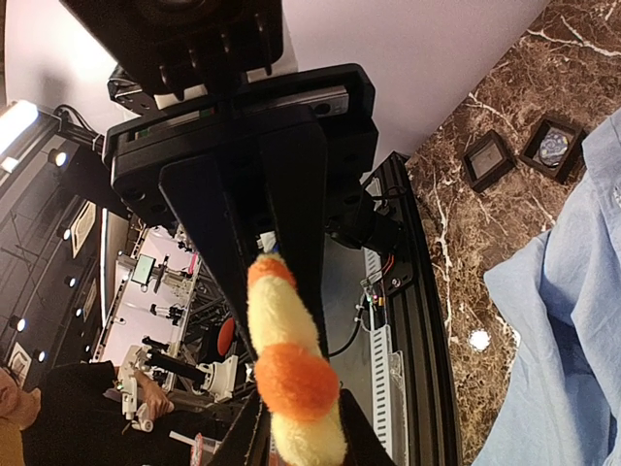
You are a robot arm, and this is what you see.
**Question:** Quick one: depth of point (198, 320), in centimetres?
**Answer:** 357.2 cm

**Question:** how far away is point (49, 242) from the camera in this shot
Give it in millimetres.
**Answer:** 3739 mm

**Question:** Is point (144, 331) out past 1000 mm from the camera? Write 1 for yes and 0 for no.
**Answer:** 1

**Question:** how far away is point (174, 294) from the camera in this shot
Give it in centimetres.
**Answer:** 345.6 cm

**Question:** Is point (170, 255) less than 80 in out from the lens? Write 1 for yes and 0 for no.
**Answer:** 0

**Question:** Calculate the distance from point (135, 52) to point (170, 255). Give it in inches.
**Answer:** 153.6 in

